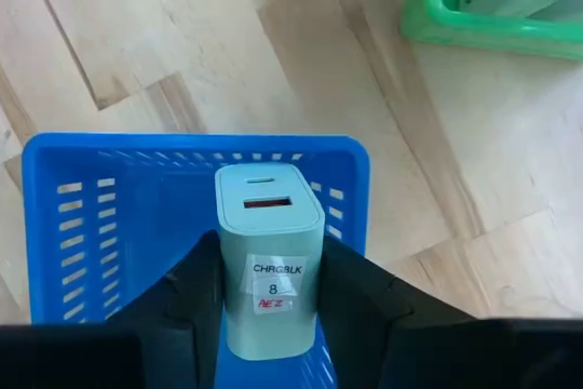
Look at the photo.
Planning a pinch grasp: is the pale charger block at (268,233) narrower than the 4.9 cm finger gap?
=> Yes
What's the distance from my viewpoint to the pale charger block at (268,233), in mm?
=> 82 mm
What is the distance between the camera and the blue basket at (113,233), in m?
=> 0.160 m
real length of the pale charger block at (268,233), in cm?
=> 5.6 cm
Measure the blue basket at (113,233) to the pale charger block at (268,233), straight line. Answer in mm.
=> 101 mm
